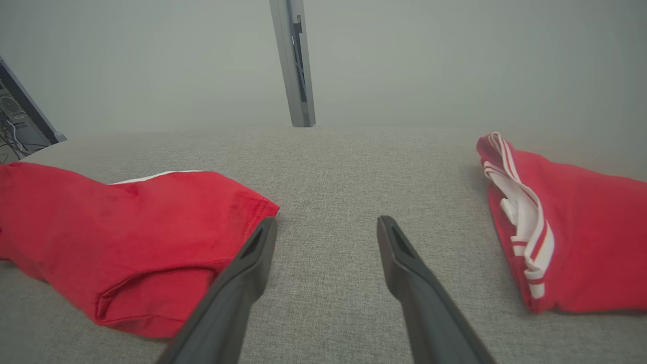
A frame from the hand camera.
Order the point at (293, 214) and the point at (519, 144) by distance to the camera: which is closest? Format: JSON
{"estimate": "point at (293, 214)"}
Estimate depth: the point at (387, 53). Measure in cm. Format: JSON
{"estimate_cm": 57.4}
Estimate the distance from the camera to the point at (502, 272). Measure in cm. Format: JSON
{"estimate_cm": 18.6}
Find the distance between the point at (398, 62) and the camera. Measure in cm. Format: JSON
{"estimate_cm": 58.2}
What's the distance to the point at (282, 90) from the camera position in cm? Format: JSON
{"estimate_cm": 67.7}
